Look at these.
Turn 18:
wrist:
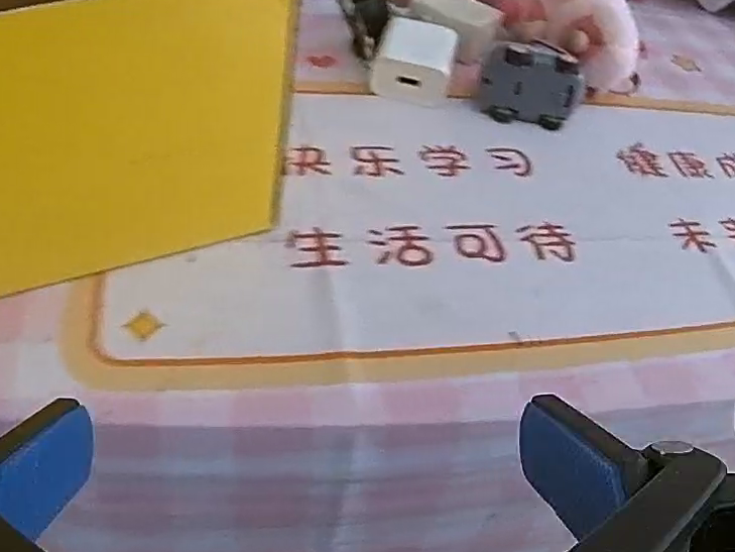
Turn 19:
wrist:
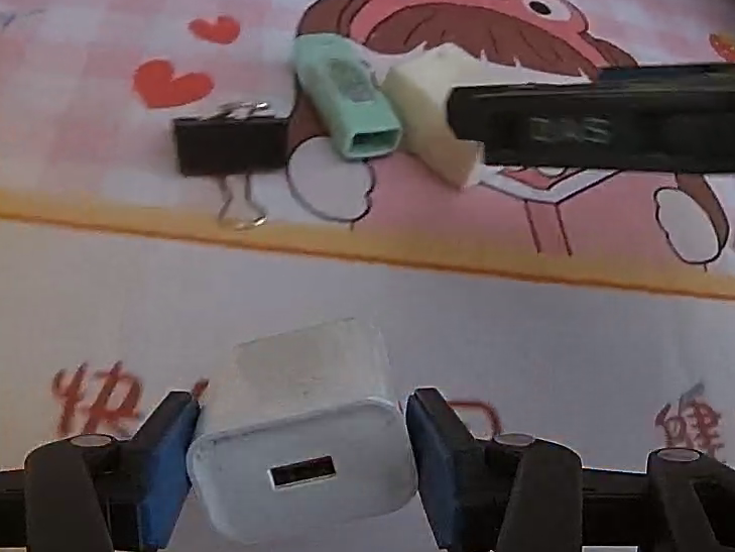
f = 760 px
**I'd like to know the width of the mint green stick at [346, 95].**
2.9 centimeters

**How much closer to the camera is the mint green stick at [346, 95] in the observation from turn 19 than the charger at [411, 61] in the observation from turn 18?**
11.9 centimeters

